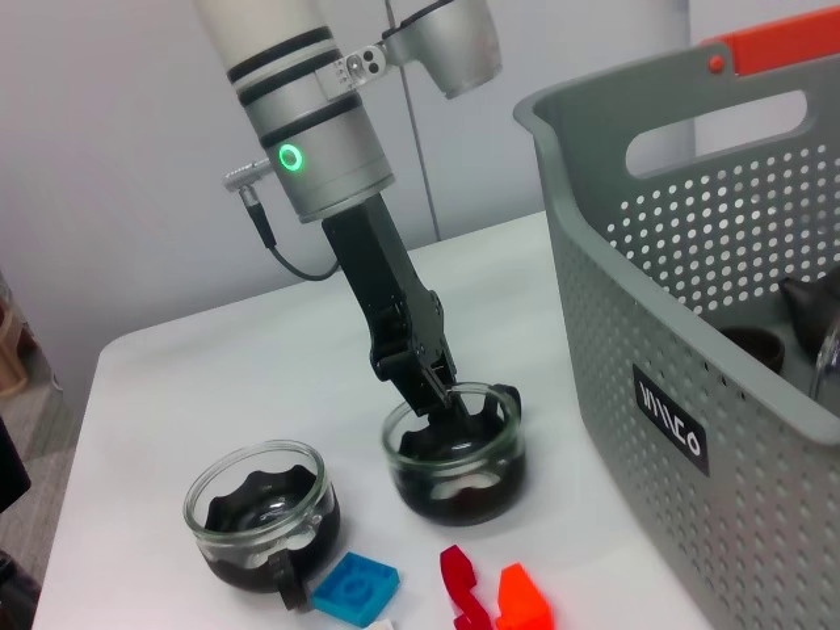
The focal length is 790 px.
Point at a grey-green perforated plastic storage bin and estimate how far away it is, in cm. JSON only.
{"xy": [677, 252], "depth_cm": 48.4}
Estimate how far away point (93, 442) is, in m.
0.58
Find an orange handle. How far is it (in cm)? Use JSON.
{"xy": [803, 38], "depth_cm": 44.0}
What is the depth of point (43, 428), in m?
1.85
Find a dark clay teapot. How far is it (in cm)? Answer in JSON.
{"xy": [811, 301], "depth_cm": 47.2}
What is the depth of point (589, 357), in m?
0.40
